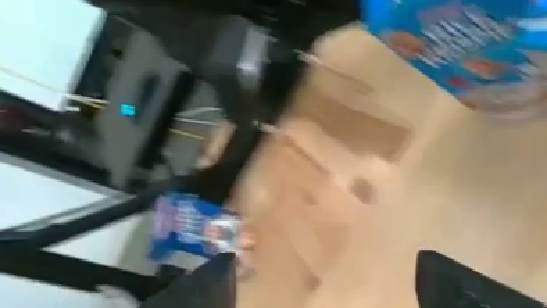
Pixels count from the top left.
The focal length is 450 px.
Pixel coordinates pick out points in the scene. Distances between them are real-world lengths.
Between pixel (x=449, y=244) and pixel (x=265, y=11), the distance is 17.9 centimeters.
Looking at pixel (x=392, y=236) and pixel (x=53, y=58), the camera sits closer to pixel (x=392, y=236).
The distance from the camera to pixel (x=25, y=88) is 309.5 centimeters.
